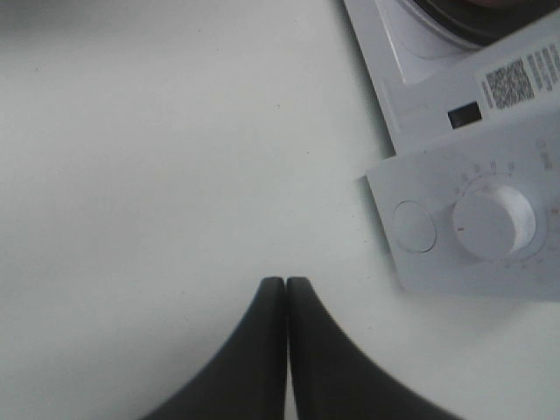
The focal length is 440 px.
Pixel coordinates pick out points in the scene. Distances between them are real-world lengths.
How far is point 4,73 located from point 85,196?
7.3 centimetres

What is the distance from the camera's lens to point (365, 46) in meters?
0.325

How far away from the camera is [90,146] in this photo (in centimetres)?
24.0

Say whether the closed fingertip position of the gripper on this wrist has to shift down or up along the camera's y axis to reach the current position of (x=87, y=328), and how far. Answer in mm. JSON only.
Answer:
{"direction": "down", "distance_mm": 38}

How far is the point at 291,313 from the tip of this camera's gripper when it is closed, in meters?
0.025

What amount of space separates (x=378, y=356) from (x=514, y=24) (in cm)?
27.5

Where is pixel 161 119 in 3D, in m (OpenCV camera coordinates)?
(-0.071, -0.045, 0.261)

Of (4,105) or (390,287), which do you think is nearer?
(4,105)

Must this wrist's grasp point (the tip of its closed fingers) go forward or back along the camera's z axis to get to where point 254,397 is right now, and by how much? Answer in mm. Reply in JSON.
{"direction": "back", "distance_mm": 56}

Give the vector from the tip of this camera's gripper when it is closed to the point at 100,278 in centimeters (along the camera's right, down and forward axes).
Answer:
(-9.6, 1.4, 11.4)

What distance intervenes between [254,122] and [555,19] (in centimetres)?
17.3

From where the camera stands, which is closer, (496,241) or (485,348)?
(496,241)

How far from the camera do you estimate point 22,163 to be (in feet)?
0.733

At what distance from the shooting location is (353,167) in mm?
331

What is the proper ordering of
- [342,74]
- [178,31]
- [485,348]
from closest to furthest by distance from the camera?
[178,31] < [342,74] < [485,348]

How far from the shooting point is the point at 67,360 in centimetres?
22.3

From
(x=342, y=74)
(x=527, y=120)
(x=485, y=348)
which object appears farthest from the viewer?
(x=485, y=348)

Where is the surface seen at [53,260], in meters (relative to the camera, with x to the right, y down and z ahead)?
(-0.116, 0.034, 0.225)

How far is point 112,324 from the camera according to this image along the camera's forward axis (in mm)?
235

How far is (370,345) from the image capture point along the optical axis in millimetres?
324

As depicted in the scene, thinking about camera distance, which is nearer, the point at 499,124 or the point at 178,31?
the point at 499,124

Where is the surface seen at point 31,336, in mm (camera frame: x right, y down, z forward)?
(-122, 70, 217)

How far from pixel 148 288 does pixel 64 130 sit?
9.6 cm

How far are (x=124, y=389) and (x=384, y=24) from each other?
0.920 feet

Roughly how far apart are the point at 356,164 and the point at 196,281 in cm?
14.9

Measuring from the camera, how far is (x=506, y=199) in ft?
0.733

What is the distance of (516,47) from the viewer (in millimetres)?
227
